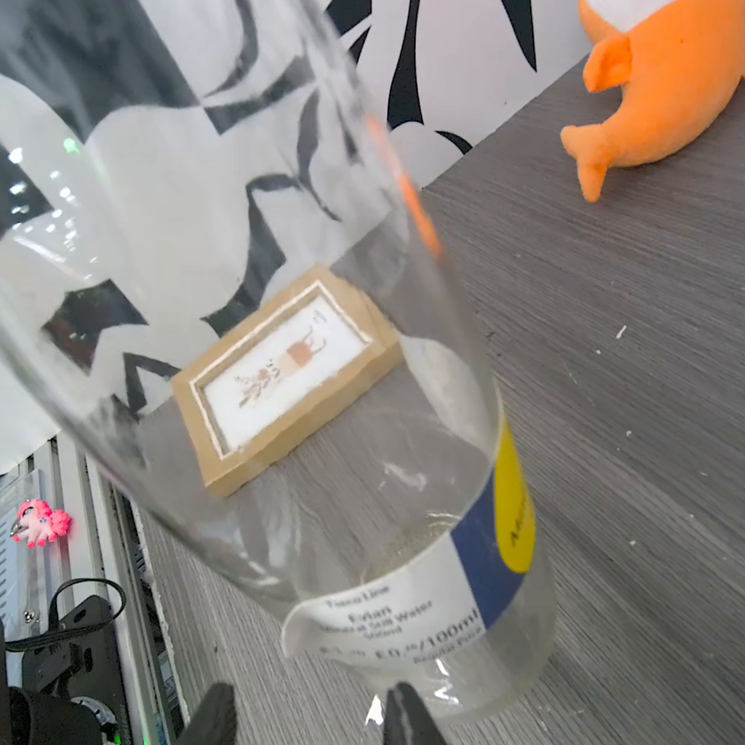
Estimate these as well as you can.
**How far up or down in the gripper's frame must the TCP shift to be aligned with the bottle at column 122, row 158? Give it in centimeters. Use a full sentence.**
For the arm to point straight at the bottle at column 122, row 158, its up/down shift in the gripper's frame is 8.8 centimetres up.

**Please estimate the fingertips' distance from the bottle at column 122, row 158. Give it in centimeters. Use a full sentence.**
The straight-line distance between the gripper tips and the bottle at column 122, row 158 is 9.3 centimetres.

